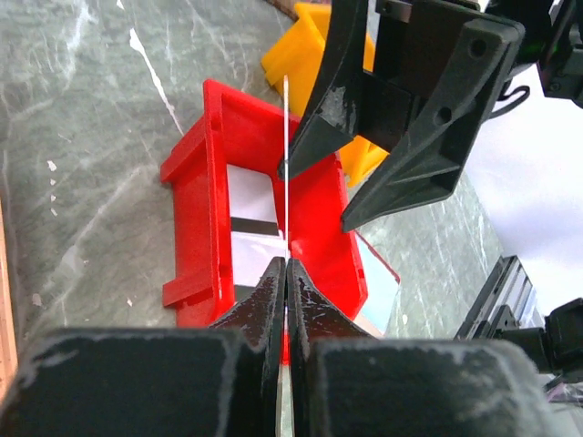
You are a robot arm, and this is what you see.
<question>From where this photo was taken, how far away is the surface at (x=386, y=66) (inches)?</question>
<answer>9 inches or so.</answer>
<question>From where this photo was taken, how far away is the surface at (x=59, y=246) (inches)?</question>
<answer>8 inches or so.</answer>
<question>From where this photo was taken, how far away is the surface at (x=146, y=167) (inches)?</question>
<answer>10 inches or so.</answer>
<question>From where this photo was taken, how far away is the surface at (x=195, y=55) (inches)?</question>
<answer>13 inches or so.</answer>
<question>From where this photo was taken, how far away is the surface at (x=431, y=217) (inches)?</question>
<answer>21 inches or so.</answer>
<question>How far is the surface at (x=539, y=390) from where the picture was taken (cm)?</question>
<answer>The depth is 3 centimetres.</answer>
